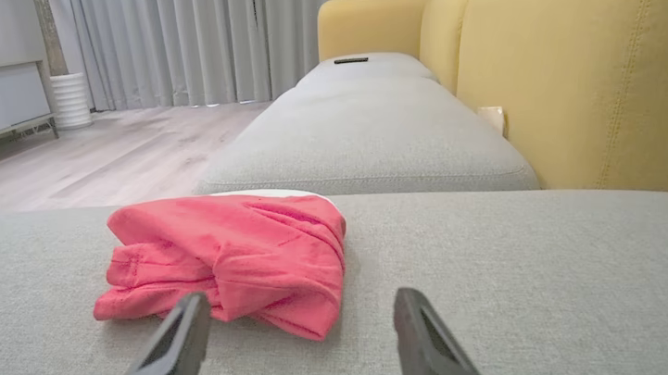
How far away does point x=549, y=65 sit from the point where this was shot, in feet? 2.6
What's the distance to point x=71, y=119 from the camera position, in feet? 11.0
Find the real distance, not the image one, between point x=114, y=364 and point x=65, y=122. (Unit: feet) 11.9
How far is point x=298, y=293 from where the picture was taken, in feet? 0.8
